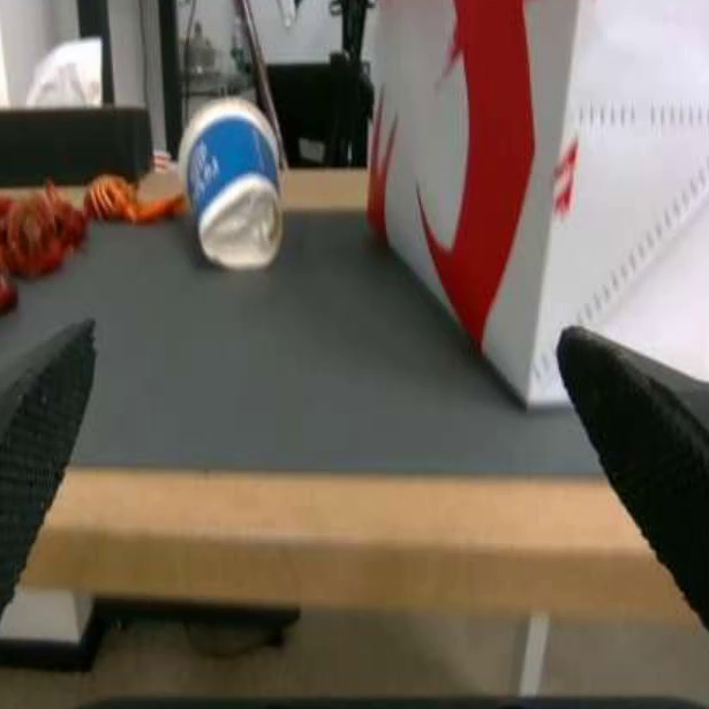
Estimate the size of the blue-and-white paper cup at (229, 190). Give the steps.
Real size: about 13.2 cm
Edge pixels: (225, 99), (234, 267)
Size in pixels = sqrt((234 - 225)^2 + (267 - 99)^2) = 168 px
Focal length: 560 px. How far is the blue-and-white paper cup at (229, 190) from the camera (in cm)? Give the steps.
Distance = focal length * real size / size in pixels = 560 * 13.2 / 168 = 44.0 cm
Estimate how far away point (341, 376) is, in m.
0.28
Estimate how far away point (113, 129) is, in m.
0.74
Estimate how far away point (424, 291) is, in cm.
37.5
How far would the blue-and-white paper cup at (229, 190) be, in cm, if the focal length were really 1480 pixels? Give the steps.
Distance = focal length * real size / size in pixels = 1480 * 13.2 / 168 = 116.3 cm
